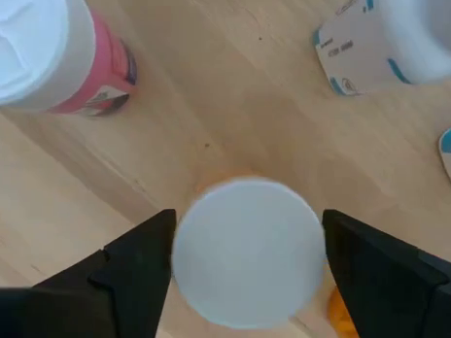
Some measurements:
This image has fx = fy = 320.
- Would a rightward swipe starting at the white cap located at (248, 245), as seen by the camera, head toward the pink-labelled bottle located at (7, 39)?
(A) no (B) yes
- (A)
- Does nudging the white cap located at (248, 245) on its right side, as the camera sees it, move it closer or farther, relative to the pink-labelled bottle located at (7, 39)?
(A) farther (B) closer
- (B)
